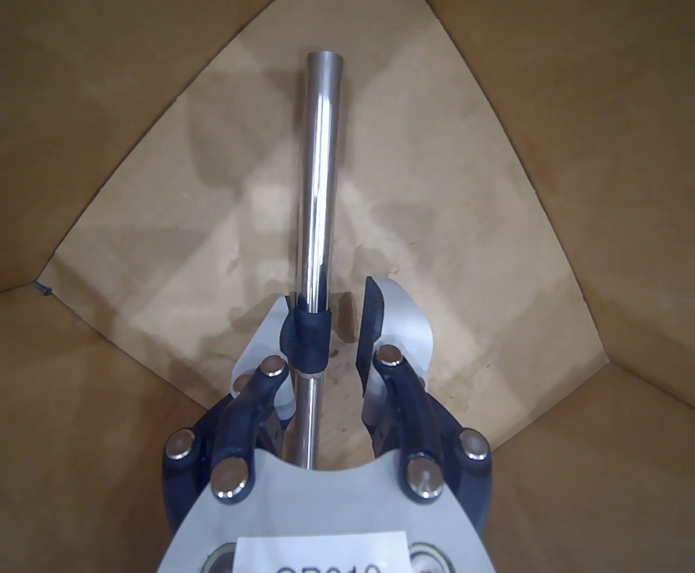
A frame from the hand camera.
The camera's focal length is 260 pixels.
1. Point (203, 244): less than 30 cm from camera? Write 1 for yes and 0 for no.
1
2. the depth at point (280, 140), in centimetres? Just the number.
12.7
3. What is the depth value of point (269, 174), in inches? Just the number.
5.2
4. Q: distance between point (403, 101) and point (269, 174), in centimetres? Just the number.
7.8
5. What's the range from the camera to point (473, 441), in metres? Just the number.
0.070
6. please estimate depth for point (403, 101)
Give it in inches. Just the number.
5.0
